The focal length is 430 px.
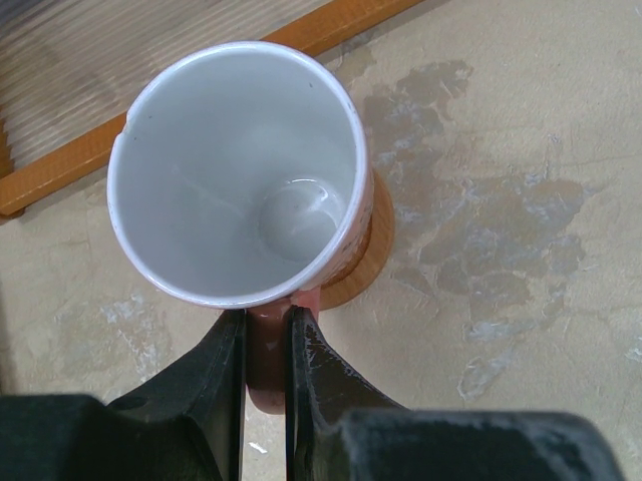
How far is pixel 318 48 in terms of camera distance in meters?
0.229

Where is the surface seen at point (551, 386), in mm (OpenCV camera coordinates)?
(104, 66, 201)

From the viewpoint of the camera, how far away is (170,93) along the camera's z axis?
4.86 inches

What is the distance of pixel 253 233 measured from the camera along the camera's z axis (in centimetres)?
17.7

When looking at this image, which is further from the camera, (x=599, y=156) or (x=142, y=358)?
(x=142, y=358)

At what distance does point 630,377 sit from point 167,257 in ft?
0.666

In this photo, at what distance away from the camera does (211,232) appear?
151 mm

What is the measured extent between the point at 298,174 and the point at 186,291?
81 mm

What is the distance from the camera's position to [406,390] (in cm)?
21.1

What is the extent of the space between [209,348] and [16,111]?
0.899 feet

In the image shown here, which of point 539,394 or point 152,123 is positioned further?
point 539,394

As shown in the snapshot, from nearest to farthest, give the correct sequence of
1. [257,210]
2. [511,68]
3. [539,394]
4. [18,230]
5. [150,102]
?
[150,102] < [257,210] < [539,394] < [511,68] < [18,230]

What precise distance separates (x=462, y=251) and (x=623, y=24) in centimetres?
13.6

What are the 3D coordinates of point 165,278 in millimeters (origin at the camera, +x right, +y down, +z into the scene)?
(-42, 10, 112)

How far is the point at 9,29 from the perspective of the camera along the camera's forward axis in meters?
0.286

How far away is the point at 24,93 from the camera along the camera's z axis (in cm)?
27.7

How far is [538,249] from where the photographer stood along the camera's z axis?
0.211 meters

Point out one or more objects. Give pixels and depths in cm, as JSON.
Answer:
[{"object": "tan coaster", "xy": [368, 256], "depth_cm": 21.8}, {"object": "white-and-pink mug", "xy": [238, 175], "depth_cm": 16.2}]
